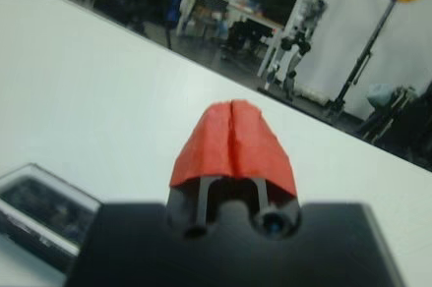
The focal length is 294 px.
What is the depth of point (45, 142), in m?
0.297
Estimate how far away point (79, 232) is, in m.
0.200
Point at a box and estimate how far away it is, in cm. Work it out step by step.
Pixel: (37, 210)
Edges: (14, 241), (55, 176)
Apparent span = √((55 − 14)² + (241 − 176)²) = 77 px
Physical span ≈ 5.3 cm
Depth = focal length × physical span ÷ apparent span = 294 × 5.3 ÷ 77 = 20.2 cm
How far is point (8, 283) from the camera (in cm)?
17.6
